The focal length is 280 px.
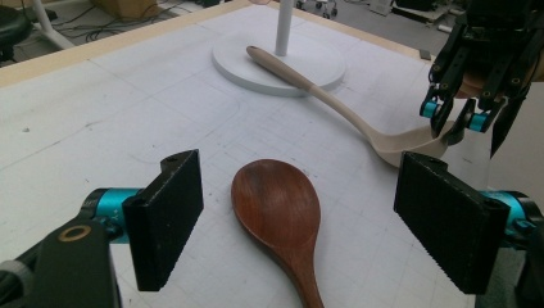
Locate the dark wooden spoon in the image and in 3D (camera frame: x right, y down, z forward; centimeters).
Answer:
(280, 212), at (0.7, 5.0, 23.7)

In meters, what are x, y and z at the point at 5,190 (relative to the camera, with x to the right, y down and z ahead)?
(-0.220, 0.030, 0.229)

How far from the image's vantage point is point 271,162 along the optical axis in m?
0.265

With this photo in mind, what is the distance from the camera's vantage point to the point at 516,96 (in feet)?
0.792

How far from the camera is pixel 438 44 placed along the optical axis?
2.247 metres

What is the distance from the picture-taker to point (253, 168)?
0.842ft

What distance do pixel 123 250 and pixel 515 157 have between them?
68.65 inches

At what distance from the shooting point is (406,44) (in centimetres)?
216.8

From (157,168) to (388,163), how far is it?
239 mm

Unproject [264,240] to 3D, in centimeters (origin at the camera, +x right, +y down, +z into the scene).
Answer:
(-0.5, 6.5, 20.9)

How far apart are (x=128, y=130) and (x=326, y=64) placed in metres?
0.291

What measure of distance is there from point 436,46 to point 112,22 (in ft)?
7.925

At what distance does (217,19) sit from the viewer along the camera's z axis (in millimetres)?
531

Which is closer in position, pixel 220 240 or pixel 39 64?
pixel 220 240

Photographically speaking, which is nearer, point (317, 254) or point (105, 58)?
point (317, 254)

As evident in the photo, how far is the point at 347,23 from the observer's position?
232.5 centimetres

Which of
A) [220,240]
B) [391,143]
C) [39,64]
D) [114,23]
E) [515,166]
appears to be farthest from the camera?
[114,23]

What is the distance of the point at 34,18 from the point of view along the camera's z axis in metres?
1.618
